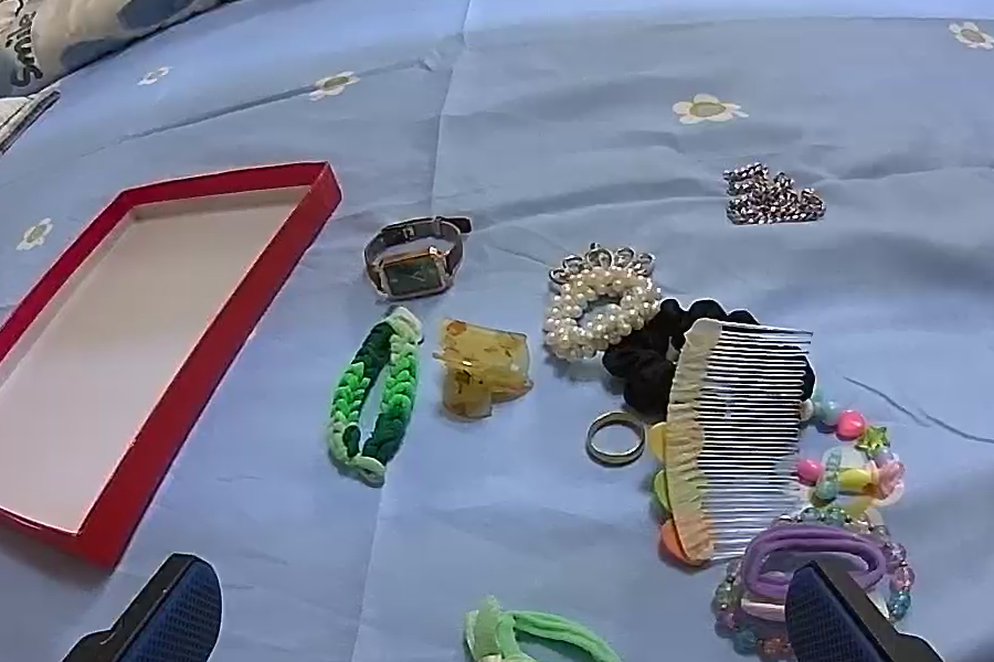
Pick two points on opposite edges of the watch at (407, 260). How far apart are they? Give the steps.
Actual span ≈ 5.5 cm
Edge pixels: (365, 267), (464, 251)
Apparent span = sqrt((464 - 365)^2 + (267 - 251)^2) = 100 px
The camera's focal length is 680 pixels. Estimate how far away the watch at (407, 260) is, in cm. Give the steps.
Distance = focal length * actual span / apparent span = 680 * 5.5 / 100 = 37.4 cm
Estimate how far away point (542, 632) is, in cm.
21.1
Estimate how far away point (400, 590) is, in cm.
23.6
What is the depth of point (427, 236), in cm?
38.8
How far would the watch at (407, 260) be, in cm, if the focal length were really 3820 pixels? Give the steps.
Distance = focal length * actual span / apparent span = 3820 * 5.5 / 100 = 210.1 cm
